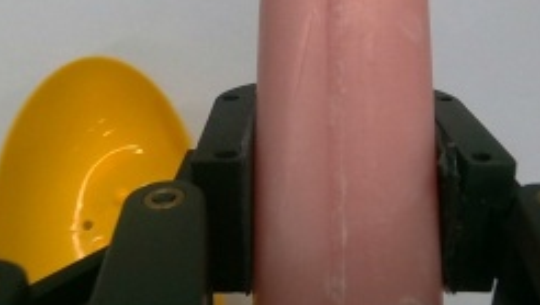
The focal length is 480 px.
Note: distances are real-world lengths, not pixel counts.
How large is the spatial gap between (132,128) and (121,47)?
0.067m

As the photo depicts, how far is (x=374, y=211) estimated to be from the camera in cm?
7.5

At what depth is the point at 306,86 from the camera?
77 millimetres

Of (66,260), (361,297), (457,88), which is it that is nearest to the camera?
(361,297)

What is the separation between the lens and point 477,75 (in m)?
0.233

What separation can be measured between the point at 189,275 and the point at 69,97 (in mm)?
141

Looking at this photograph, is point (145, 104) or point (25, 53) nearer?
point (145, 104)

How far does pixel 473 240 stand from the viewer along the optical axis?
78mm

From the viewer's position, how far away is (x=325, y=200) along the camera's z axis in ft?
0.249

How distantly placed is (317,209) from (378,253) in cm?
1.2

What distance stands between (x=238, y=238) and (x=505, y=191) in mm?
45

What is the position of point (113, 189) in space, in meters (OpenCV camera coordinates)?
(-0.062, 0.015, 0.194)

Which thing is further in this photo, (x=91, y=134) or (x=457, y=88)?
(x=457, y=88)

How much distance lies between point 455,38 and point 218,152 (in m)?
0.199

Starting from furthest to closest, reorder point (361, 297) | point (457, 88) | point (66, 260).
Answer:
point (457, 88) → point (66, 260) → point (361, 297)

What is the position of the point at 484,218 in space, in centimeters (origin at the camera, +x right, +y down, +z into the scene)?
(3.5, 1.1, 7.6)

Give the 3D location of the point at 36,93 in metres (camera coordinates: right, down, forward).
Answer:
(-0.082, -0.021, 0.174)

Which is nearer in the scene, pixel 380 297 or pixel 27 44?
pixel 380 297

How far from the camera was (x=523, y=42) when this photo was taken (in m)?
0.237

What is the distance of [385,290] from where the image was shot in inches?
2.87

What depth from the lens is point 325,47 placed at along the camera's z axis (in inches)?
3.01

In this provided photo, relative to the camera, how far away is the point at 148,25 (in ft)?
0.803
